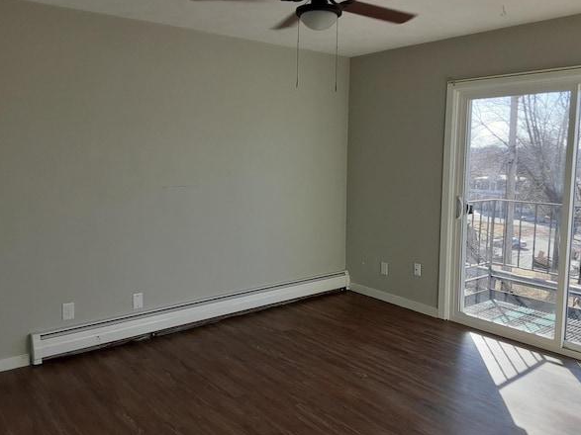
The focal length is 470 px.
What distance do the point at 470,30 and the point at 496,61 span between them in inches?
12.6

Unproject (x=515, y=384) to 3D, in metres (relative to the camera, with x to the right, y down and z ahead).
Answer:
(1.45, 1.08, 3.03)

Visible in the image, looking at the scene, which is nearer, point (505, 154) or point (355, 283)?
point (505, 154)

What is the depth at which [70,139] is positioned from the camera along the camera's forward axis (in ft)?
11.0

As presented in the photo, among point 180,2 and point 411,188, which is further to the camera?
point 411,188

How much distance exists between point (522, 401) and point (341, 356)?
47.6 inches

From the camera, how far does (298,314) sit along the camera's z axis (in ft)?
14.4

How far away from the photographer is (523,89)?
3602 mm

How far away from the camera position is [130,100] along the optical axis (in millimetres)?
3570

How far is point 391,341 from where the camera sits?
374 centimetres

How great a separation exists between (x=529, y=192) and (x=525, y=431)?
1.85 metres

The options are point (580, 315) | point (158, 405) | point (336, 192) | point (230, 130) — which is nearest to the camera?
point (158, 405)

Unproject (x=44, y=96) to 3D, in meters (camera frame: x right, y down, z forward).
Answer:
(-1.67, -0.82, 3.22)

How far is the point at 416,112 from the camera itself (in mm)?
4322

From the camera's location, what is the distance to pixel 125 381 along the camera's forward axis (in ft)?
10.1

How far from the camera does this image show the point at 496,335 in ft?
12.6

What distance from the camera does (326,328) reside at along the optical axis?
158 inches

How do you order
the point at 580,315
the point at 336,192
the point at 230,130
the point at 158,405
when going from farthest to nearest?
the point at 336,192 → the point at 230,130 → the point at 580,315 → the point at 158,405

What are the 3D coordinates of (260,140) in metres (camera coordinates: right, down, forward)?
(-0.27, -0.71, 4.34)

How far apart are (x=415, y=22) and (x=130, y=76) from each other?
2152 mm

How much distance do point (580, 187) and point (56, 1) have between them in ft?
12.5

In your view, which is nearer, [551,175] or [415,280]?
[551,175]

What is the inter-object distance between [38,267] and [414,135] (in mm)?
3277
